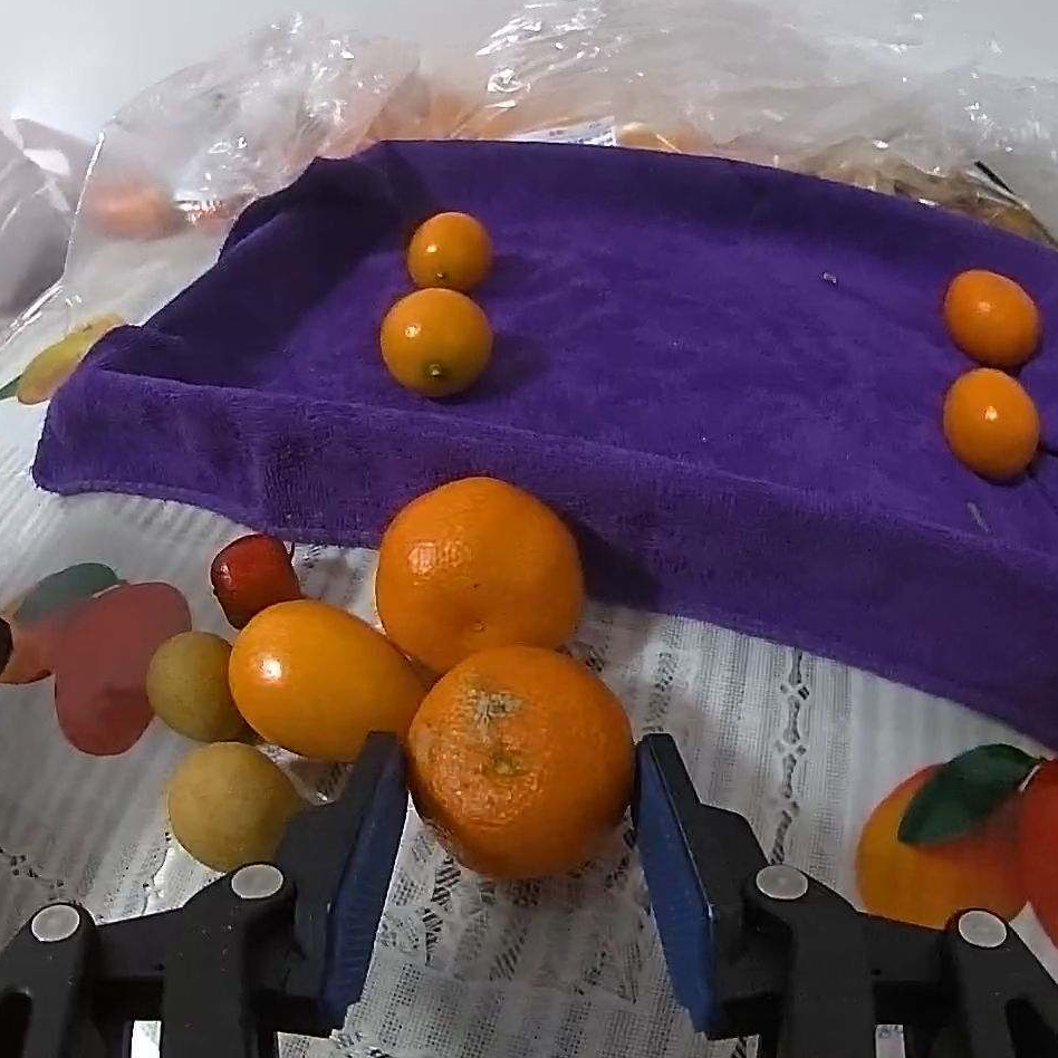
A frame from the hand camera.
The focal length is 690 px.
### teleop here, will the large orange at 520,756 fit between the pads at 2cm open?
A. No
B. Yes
A

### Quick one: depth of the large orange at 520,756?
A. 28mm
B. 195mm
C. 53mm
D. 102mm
D

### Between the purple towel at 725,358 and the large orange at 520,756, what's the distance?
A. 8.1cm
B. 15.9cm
B

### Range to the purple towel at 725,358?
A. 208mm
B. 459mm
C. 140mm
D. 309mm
A

